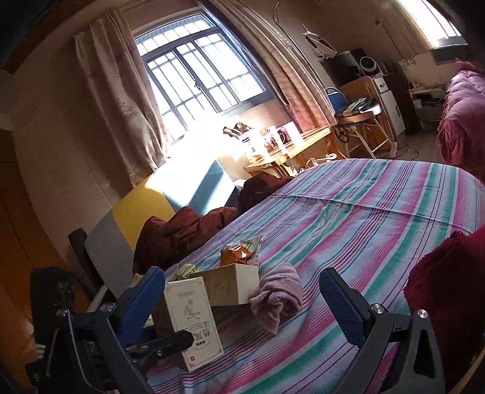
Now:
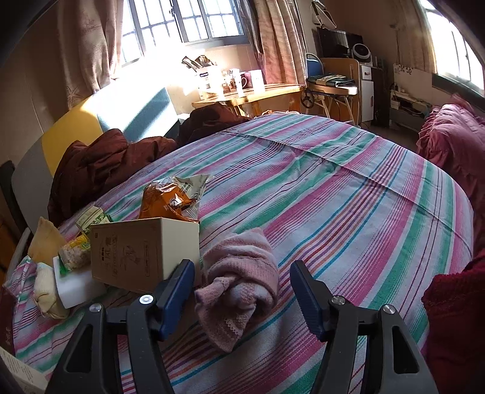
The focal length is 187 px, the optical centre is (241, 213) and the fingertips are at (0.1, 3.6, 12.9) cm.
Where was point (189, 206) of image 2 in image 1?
[251, 257]
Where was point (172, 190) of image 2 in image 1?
[239, 249]
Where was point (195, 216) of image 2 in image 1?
[256, 262]
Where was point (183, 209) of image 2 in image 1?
[247, 259]
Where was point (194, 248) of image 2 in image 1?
[256, 280]
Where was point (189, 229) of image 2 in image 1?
[252, 269]
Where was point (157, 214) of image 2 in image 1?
[232, 262]
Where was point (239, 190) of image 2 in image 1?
[285, 241]
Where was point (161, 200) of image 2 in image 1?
[233, 256]
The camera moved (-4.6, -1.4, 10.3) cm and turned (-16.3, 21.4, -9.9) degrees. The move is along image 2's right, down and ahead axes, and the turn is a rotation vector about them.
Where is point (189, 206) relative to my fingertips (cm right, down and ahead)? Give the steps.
In image 1: (251, 257)
Lens distortion: too large to triangulate
Depth by eye: about 16.8 cm
Right of the camera = (x - centre x) * depth / focal length = (189 - 241) * 16.8 / 187 = -4.7 cm
Down from the camera = (y - centre y) * depth / focal length = (206 - 213) * 16.8 / 187 = -0.6 cm
From the fingertips = (right, down, depth) - fingertips = (-4.7, -0.6, 16.8) - (0.1, 3.6, 12.9) = (-4.8, -4.2, 3.9) cm
Between the fingers? no
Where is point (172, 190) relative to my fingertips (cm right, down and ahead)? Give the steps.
In image 1: (239, 249)
Lens distortion: small
Corrected for the turn = (239, 249) rotated by (16.3, -21.4, 9.9) degrees = (164, 188)
Parallax in x = 164 - 172 = -8 px, too small to triangulate
Depth by eye: about 17.0 cm
Right of the camera: about -6.7 cm
Down from the camera: about -2.2 cm
From the fingertips = (right, down, depth) - fingertips = (-6.7, -2.2, 17.0) - (0.1, 3.6, 12.9) = (-6.8, -5.8, 4.1) cm
Between the fingers? no
